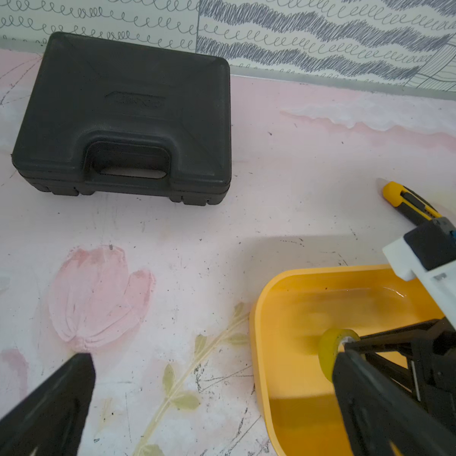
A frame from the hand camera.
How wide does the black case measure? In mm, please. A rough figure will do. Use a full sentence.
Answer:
Side to side, the width of the black case is about 226 mm.
